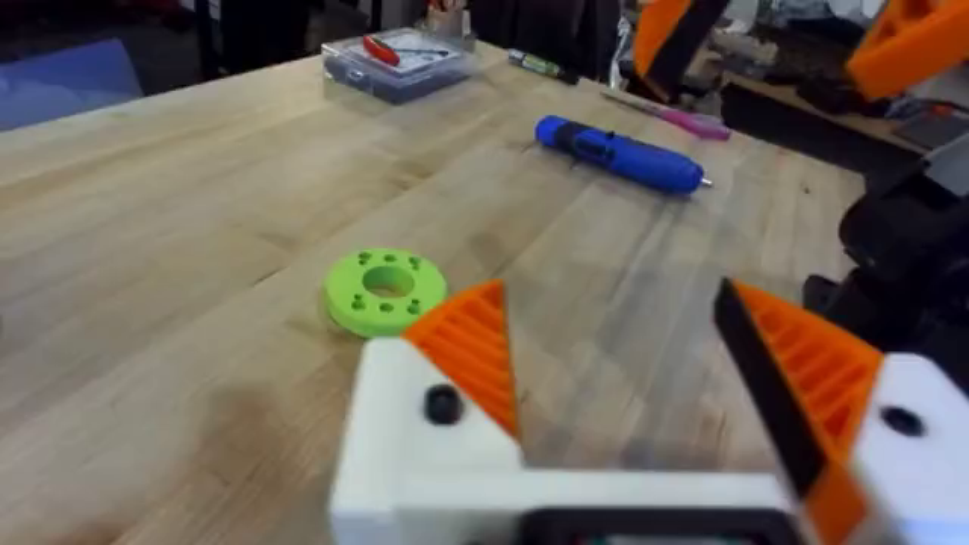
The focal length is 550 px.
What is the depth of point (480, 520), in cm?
8.8
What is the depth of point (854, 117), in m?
1.622
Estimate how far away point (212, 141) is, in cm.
55.7
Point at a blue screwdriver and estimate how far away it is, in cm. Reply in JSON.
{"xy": [621, 155], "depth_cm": 64.4}
